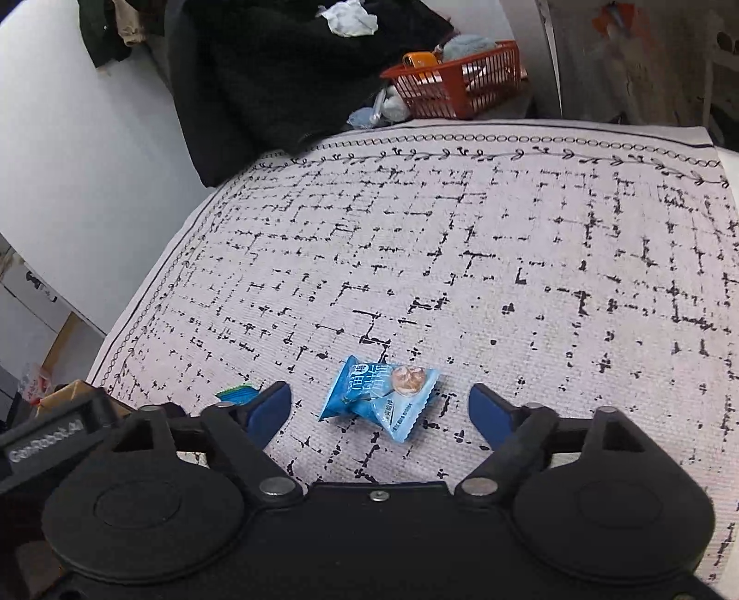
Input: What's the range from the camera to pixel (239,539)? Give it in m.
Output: approximately 0.042 meters
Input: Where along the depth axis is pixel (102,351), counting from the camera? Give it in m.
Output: approximately 0.377 meters
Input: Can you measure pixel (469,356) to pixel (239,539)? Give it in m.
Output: approximately 0.161 meters
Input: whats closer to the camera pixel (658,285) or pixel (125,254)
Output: pixel (658,285)
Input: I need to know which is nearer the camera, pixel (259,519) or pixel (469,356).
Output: pixel (259,519)
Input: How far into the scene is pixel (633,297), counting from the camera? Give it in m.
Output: approximately 0.161 meters
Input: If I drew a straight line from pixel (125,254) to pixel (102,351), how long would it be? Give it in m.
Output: approximately 0.972 meters
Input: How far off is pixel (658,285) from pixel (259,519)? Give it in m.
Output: approximately 0.223 meters
